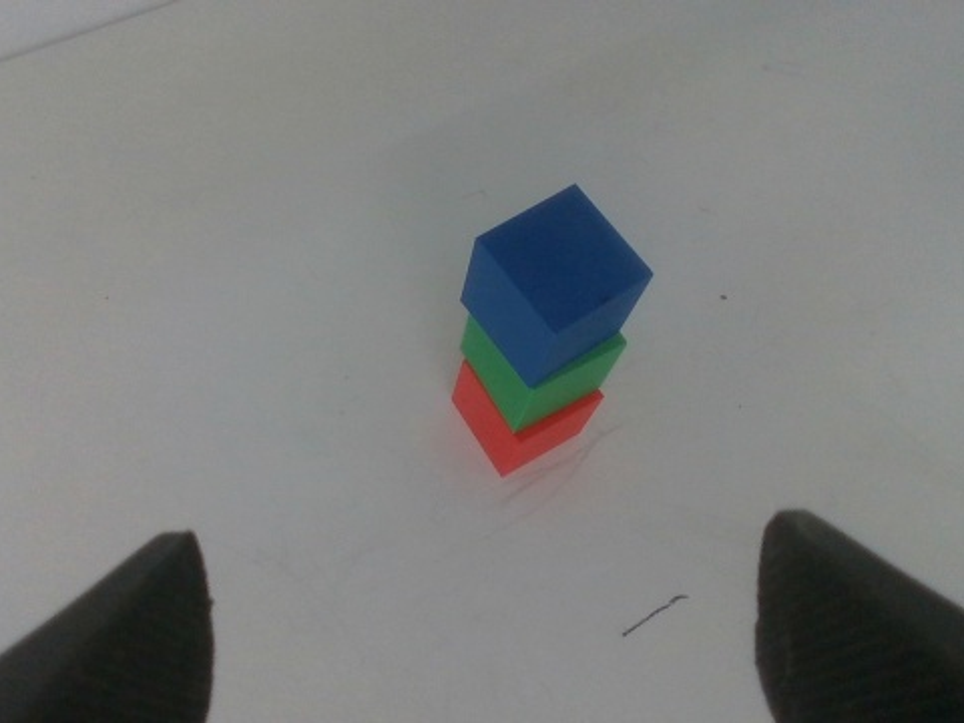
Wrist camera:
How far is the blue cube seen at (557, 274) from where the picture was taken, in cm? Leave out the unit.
34
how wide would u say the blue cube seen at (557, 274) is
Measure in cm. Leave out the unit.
7
